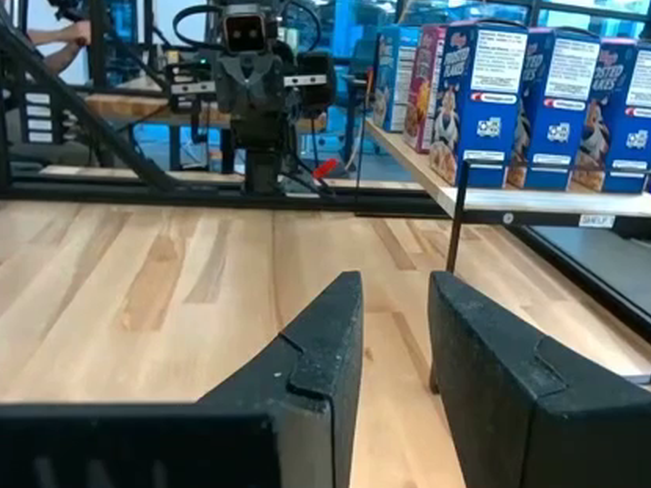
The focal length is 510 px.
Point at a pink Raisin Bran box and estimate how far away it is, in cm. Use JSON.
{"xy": [421, 105], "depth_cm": 59.0}
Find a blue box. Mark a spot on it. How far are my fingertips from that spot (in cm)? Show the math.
Where the fingertips would meet: pixel (407, 295), depth: about 10.9 cm
Blue box: pixel (637, 63), depth: about 44.9 cm
Ahead = object depth - fingertip depth = 44.9 - 10.9 = 34.0 cm
Right of the fingertips: about 23.9 cm
Down from the fingertips: about -14.8 cm
Distance = sqrt(ahead^2 + right^2 + down^2) = sqrt(34.0^2 + 23.9^2 + (-14.8)^2) = 44.1 cm
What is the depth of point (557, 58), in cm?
43.8
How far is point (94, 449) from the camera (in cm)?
3.4
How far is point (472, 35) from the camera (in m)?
0.432
